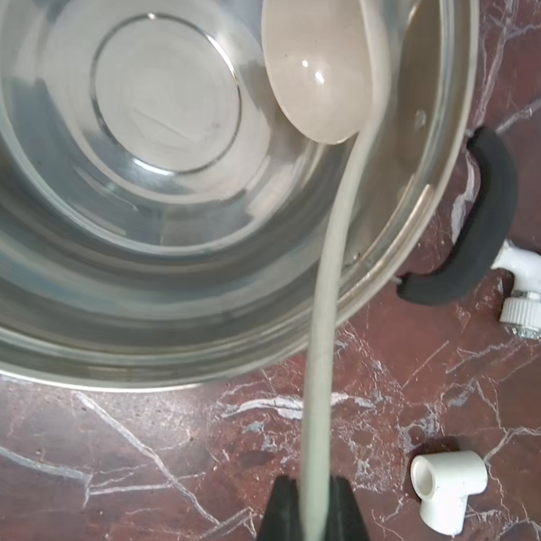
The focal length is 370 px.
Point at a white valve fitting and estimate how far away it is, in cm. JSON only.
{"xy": [448, 476], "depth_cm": 32.0}
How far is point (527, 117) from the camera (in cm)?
32.9
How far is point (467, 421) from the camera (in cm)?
36.2
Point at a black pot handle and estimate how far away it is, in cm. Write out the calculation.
Location: (437, 287)
Edge pixels: (431, 305), (506, 149)
Apparent size = √((506 − 431)² + (305 − 149)²) = 173 px
Actual size ≈ 7.8 cm
Depth = focal length × actual size ÷ apparent size = 370 × 7.8 ÷ 173 = 16.7 cm
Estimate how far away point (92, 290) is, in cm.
17.9
